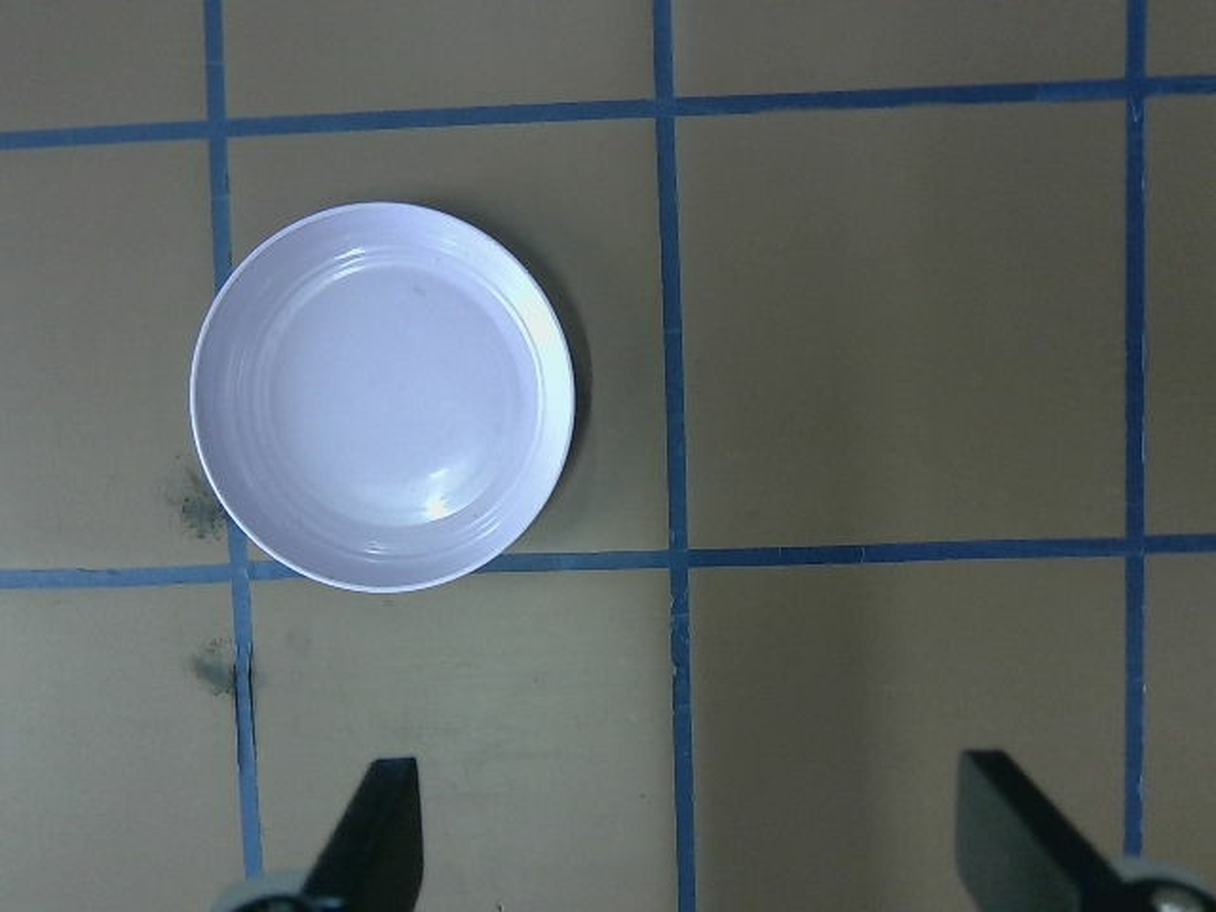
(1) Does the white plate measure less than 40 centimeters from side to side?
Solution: yes
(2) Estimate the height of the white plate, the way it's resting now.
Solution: about 2.4 centimeters
